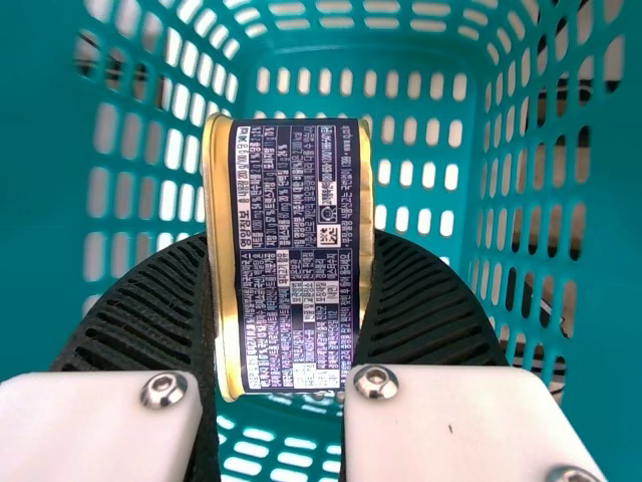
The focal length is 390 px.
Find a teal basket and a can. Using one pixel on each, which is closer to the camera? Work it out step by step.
Teal basket: at (500, 105), depth ≈ 26.7 cm
Can: at (288, 181), depth ≈ 11.2 cm
Comparison: 11.2 < 26.7
Closer: can
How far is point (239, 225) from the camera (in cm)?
11.3
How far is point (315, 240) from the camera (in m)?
0.114
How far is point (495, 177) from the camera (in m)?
0.267
